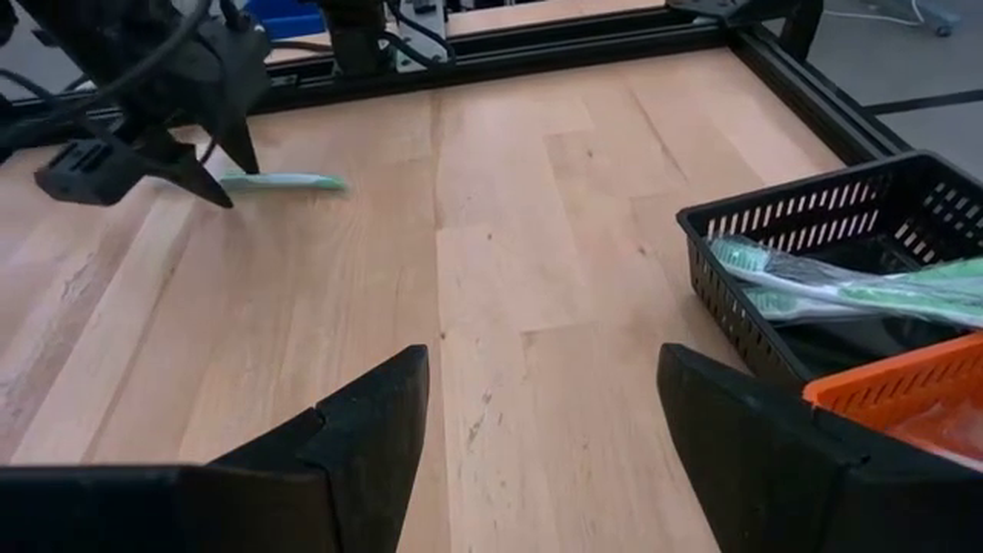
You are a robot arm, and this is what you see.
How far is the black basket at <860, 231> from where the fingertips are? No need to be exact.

Around 29 cm to the black basket at <860, 231>.

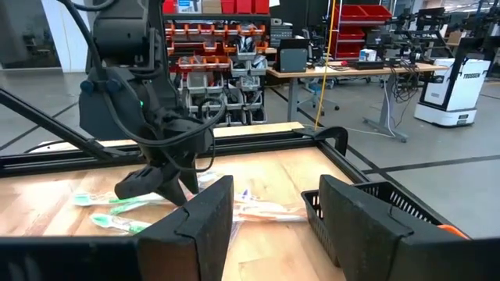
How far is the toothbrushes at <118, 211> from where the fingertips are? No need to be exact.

Around 40 cm to the toothbrushes at <118, 211>.

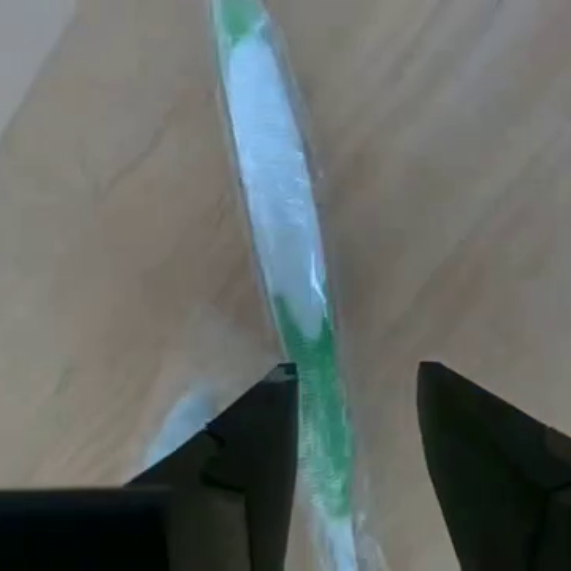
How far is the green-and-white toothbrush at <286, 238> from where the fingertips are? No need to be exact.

Around 3 cm to the green-and-white toothbrush at <286, 238>.

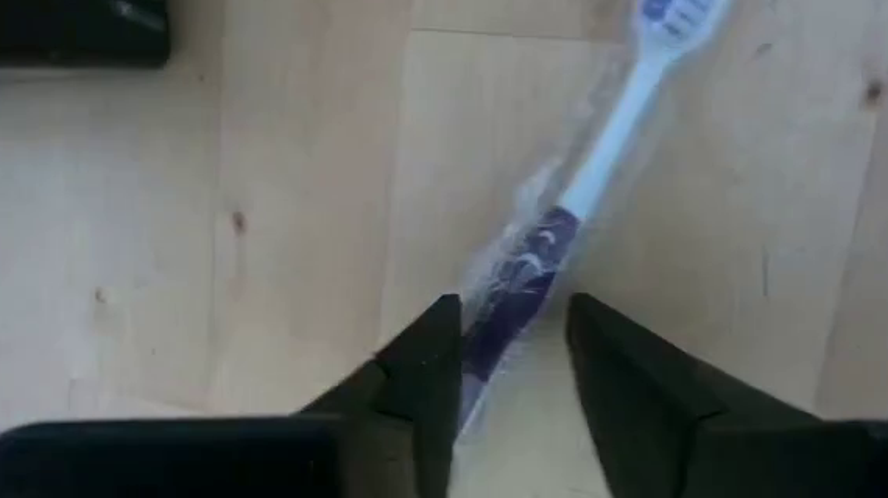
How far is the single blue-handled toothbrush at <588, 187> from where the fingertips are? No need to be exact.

Around 4 cm to the single blue-handled toothbrush at <588, 187>.

